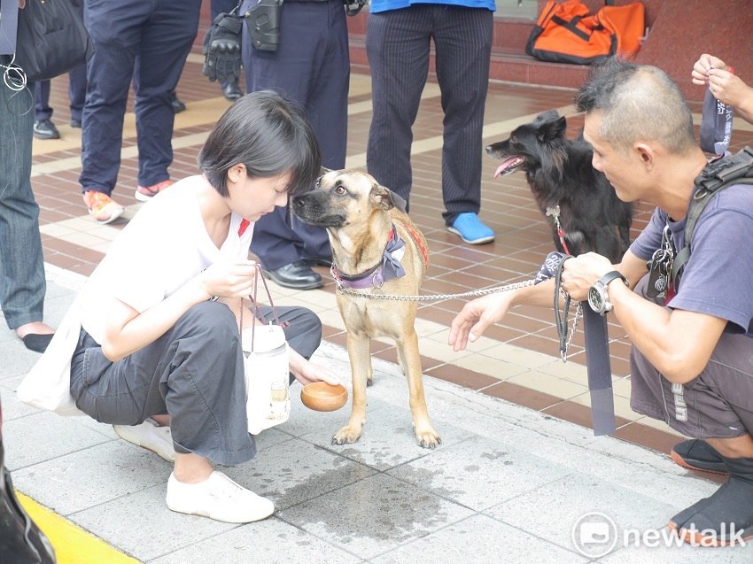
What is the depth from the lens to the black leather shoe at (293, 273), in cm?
488.5
